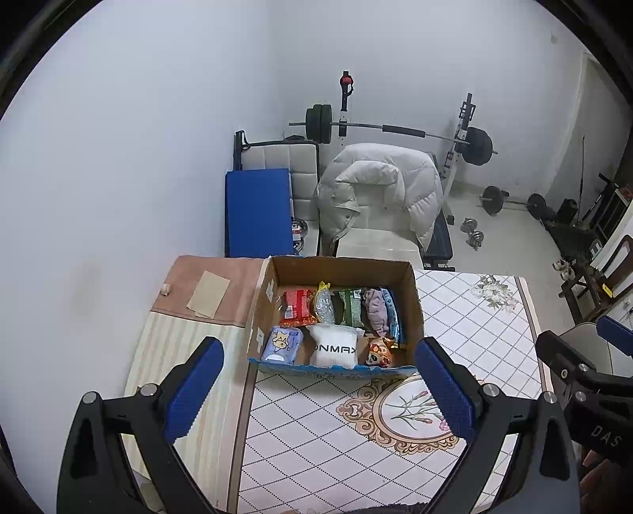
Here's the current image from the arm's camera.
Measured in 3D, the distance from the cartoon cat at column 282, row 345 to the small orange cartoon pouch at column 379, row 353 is 211 millimeters.
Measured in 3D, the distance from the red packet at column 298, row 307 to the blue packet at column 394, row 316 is 227 millimeters.
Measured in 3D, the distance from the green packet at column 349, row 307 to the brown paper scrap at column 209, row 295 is 391 millimeters.
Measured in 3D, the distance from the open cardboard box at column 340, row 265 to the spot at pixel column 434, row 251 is 1236 millimeters.
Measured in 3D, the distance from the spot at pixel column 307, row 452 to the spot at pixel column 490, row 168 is 2671 millimeters.
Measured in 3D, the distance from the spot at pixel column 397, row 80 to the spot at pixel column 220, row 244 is 1796 millimeters.
